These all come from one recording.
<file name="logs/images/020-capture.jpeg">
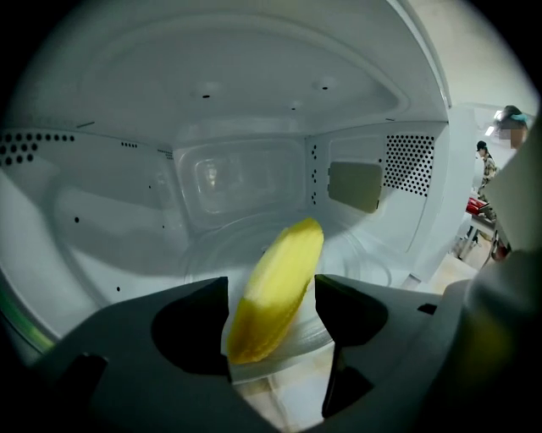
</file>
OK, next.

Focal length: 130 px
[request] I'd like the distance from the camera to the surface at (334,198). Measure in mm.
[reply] 223 millimetres
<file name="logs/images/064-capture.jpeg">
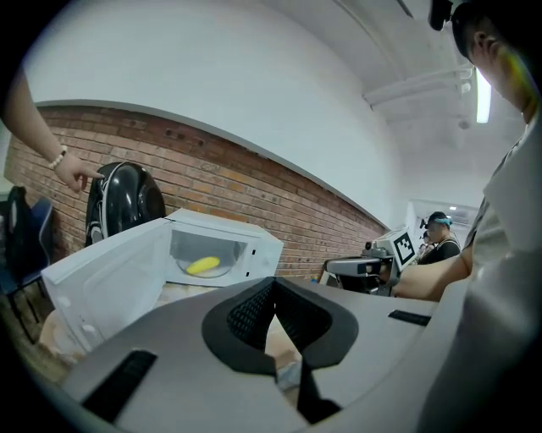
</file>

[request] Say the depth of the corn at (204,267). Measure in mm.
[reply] 461 millimetres
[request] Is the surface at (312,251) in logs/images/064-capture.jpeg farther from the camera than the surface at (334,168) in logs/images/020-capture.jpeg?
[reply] yes
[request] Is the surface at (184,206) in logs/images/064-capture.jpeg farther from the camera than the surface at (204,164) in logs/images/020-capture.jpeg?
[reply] yes
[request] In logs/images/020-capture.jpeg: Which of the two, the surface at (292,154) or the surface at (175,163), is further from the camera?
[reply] the surface at (292,154)
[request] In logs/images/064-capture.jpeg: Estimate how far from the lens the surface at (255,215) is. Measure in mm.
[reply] 778 millimetres
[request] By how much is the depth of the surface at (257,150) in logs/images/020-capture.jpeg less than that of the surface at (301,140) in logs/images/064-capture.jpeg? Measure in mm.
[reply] 456 millimetres
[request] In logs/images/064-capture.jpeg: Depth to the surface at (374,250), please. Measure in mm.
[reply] 216 millimetres
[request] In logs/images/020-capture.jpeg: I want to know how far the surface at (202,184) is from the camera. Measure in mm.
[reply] 218 millimetres
